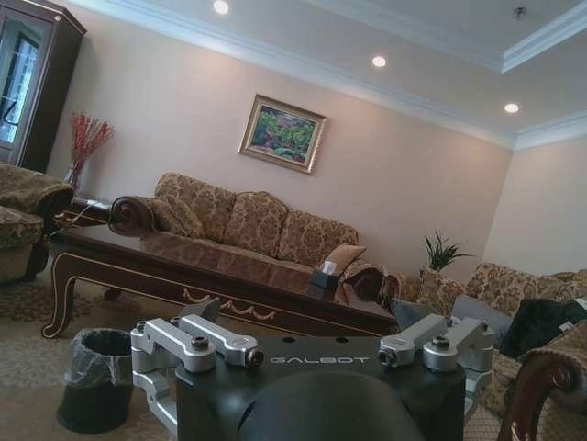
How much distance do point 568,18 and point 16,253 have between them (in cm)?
373.6

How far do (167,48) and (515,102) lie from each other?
345.4 centimetres

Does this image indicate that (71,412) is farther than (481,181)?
No

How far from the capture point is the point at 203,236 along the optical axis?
3157 millimetres

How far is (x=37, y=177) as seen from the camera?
2187 millimetres

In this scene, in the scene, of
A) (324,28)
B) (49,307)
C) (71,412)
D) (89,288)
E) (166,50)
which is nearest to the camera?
(71,412)

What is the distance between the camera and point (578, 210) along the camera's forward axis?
9.993 ft

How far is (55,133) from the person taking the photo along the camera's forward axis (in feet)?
11.426

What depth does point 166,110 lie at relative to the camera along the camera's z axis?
3.625 metres

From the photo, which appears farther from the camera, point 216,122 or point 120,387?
point 216,122

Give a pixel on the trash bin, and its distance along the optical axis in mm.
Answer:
(97, 378), 1133 mm

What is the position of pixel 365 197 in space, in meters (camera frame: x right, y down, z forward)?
(0.818, -0.267, 3.868)

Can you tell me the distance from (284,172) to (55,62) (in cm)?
232.0

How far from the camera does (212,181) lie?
371.1 cm

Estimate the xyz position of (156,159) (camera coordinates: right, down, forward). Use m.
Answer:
(-1.352, -0.644, 3.638)

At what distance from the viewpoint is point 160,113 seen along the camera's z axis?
3621 mm

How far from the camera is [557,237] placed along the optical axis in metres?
3.153

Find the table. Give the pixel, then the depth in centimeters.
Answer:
(184, 277), 169.5 centimeters

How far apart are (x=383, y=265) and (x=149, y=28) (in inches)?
134.18
